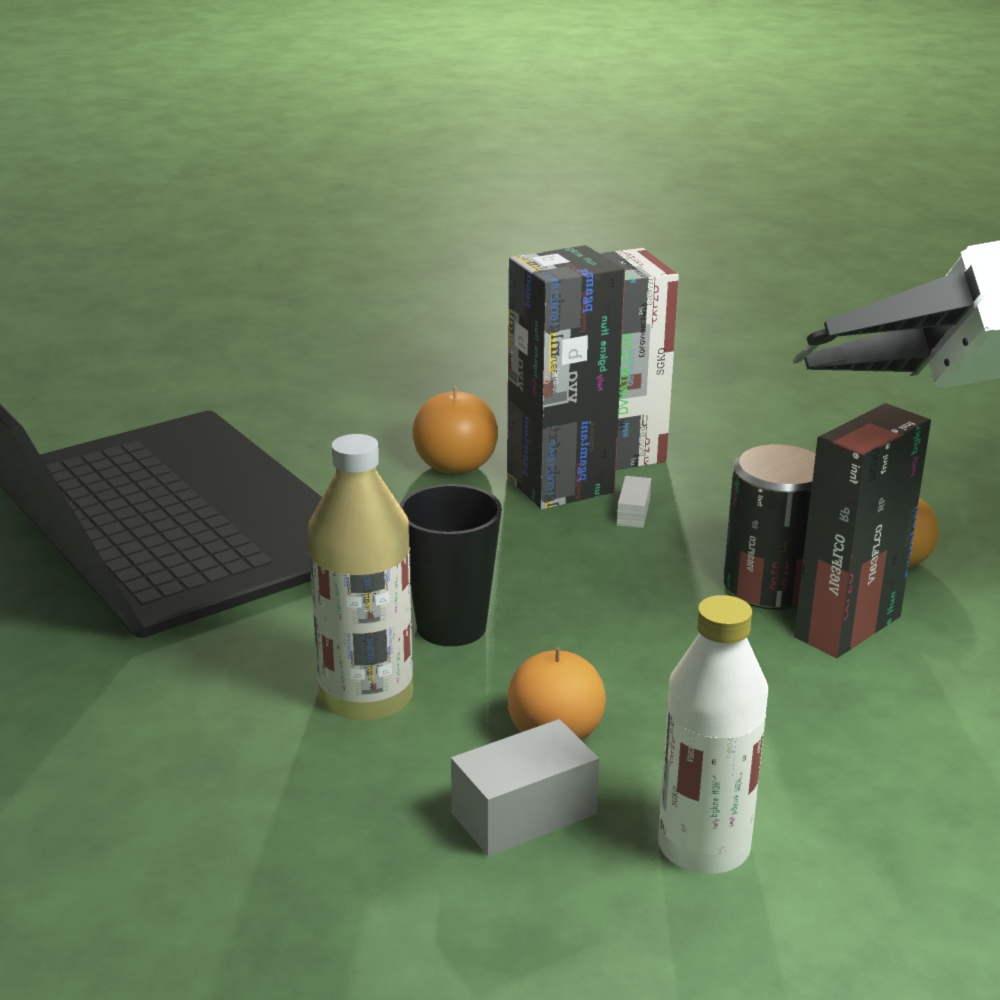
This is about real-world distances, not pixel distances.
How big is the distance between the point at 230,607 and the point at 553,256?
39.4 cm

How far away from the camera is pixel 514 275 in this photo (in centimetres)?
126.6

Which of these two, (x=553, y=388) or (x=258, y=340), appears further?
(x=258, y=340)

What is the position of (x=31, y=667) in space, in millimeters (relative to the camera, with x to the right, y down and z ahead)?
(-340, 122, 1103)

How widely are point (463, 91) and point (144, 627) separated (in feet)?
5.65

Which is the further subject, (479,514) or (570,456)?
(570,456)

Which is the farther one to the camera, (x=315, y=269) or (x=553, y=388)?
(x=315, y=269)

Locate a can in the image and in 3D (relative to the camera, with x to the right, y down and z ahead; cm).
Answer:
[768, 525], at (20.1, 1.9, 113.9)

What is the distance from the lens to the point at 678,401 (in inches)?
59.62

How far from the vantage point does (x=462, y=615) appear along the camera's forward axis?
43.86 inches

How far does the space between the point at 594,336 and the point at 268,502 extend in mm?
311

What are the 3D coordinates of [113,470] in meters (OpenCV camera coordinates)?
(-0.343, -0.026, 1.348)

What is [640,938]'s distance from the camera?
0.87 metres

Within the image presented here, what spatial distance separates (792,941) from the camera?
34.16 inches

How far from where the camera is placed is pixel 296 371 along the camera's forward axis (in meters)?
1.57

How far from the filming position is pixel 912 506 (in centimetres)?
111.5

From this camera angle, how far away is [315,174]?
7.207ft

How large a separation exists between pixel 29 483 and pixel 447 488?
0.31 meters
